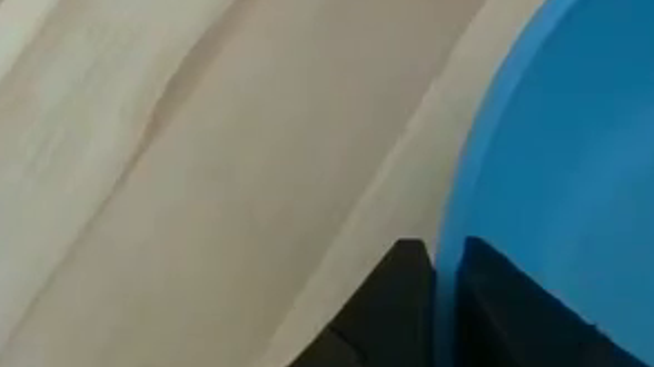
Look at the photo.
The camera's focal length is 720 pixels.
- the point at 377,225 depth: 0.170 m.
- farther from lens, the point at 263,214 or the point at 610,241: The point at 263,214.
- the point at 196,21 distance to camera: 0.174 m.
